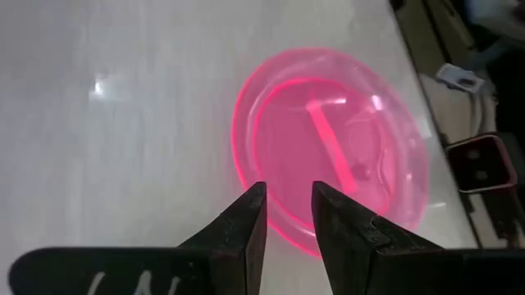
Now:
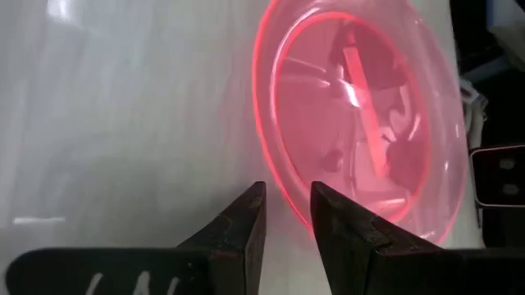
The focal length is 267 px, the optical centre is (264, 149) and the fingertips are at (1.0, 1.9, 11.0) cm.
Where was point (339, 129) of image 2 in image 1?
[310, 164]
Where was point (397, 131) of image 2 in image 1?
[361, 155]
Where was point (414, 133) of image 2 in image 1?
[377, 154]
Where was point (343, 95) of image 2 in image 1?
[313, 136]
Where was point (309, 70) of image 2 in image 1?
[279, 123]
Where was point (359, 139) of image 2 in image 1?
[328, 168]
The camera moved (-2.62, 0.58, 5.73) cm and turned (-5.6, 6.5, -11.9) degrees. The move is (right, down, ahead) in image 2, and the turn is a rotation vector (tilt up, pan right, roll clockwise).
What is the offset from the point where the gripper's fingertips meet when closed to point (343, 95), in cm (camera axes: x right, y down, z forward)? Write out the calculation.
In image 1: (313, 136)
Lens distortion: small
Corrected for the turn = (313, 136) rotated by (5.6, -6.5, 11.9) degrees = (287, 117)
Disparity in x = 287 − 343 = -56 px
Pixels from centre = 287 − 264 = 23 px
Depth = (focal length × move right − pixels from centre × move ahead) ÷ disparity = (267 × (-2.62) − 23 × 5.73) ÷ (-56) = (-699.54 − 131.79) ÷ (-56) = -831.33 ÷ (-56) = 14.8 cm
Right of the camera = (x − centre x) × depth ÷ focal length = (343 − 264) × 14.8 ÷ 267 = 4.4 cm
Down from the camera = (y − centre y) × depth ÷ focal length = (95 − 149) × 14.8 ÷ 267 = -3.0 cm
Offset = (right, down, depth) − fingertips = (4.4, -3.0, 14.8) − (1.0, 1.9, 11.0) = (3.4, -4.9, 3.8) cm
Between the fingers? no
